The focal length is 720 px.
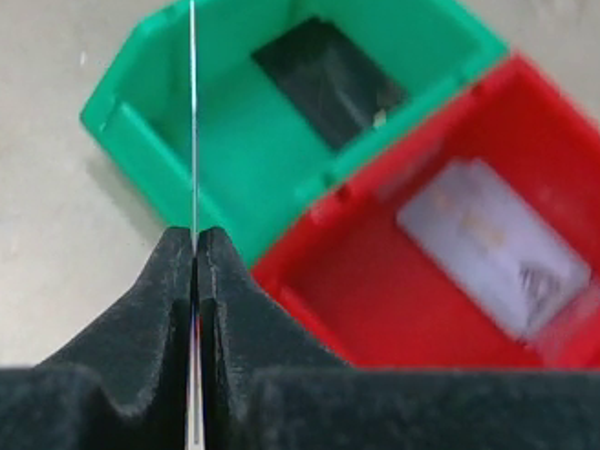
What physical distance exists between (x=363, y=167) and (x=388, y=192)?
2.23 inches

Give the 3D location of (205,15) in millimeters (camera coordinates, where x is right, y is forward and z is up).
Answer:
(-47, 351, 105)

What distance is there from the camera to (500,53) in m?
0.360

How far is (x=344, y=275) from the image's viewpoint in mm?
386

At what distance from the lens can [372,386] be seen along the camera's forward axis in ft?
0.116

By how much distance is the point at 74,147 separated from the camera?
0.384 metres

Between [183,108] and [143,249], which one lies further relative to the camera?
[183,108]

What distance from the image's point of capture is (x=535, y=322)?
0.390 metres

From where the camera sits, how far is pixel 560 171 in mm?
377

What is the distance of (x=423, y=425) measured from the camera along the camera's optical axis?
0.035 metres

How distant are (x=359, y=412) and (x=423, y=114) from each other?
318 millimetres

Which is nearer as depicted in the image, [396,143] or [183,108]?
[396,143]

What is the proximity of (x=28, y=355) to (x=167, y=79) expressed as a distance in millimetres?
158

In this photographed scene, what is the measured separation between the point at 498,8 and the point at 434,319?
0.717 feet

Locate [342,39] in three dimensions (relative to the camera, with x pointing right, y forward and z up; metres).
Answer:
(0.025, 0.435, 0.112)

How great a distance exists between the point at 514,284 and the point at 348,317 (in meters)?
0.090

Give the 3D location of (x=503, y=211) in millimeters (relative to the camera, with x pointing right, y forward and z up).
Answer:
(109, 409, 8)

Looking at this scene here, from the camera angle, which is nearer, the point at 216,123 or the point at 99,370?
the point at 99,370

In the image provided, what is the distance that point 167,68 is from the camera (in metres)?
0.366

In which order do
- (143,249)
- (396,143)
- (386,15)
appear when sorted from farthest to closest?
(386,15) → (143,249) → (396,143)

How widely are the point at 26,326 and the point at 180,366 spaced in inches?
11.48

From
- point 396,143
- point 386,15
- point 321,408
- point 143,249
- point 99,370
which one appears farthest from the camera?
point 386,15

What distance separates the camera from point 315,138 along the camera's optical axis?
412 millimetres
